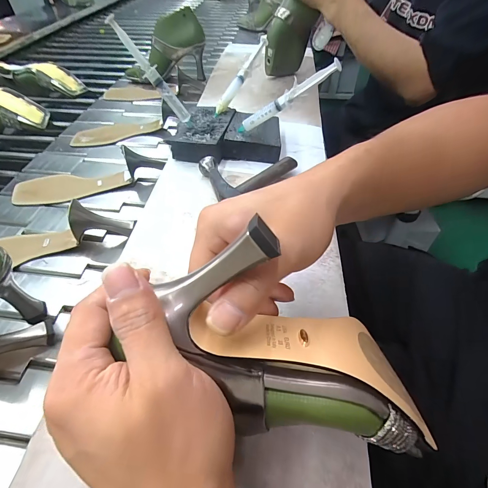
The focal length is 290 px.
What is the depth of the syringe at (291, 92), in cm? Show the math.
Edge pixels: (238, 132), (340, 63)
Actual size: about 16.8 cm
Size in the image = sqrt((340 - 238)^2 + (132 - 63)^2) = 123 px
Distance = focal length * actual size / size in the image = 290 * 16.8 / 123 = 39.6 cm
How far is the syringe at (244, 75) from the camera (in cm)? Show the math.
Edge pixels: (266, 37), (216, 115)
Actual size: about 15.9 cm
Size in the image = sqrt((266 - 216)^2 + (115 - 37)^2) = 93 px
Distance = focal length * actual size / size in the image = 290 * 15.9 / 93 = 49.6 cm
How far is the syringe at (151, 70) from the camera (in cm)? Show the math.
Edge pixels: (106, 17), (188, 121)
Actual size: about 19.1 cm
Size in the image = sqrt((188 - 106)^2 + (121 - 17)^2) = 132 px
Distance = focal length * actual size / size in the image = 290 * 19.1 / 132 = 42.0 cm
